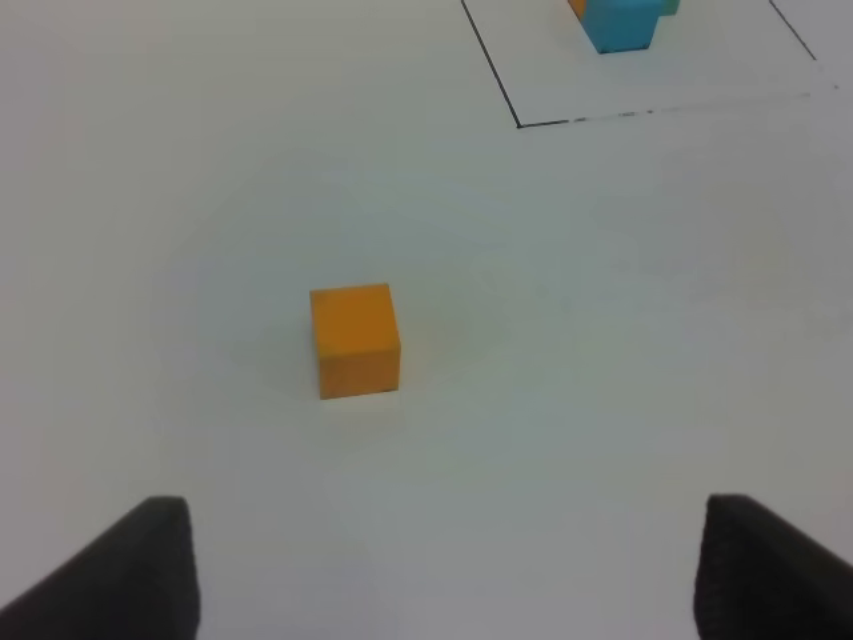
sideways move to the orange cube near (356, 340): 4 cm to the left
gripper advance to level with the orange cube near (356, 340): 24 cm
